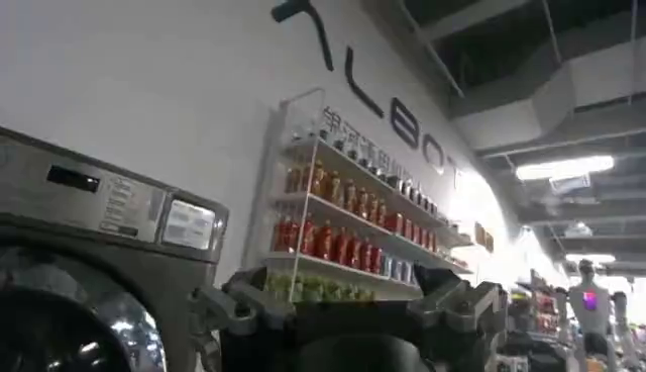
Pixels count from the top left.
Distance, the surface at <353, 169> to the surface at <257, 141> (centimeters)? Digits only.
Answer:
62
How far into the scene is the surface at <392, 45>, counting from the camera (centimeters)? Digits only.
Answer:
358
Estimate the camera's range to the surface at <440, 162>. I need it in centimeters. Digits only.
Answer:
428
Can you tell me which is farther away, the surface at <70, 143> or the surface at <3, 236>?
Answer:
surface at <70, 143>
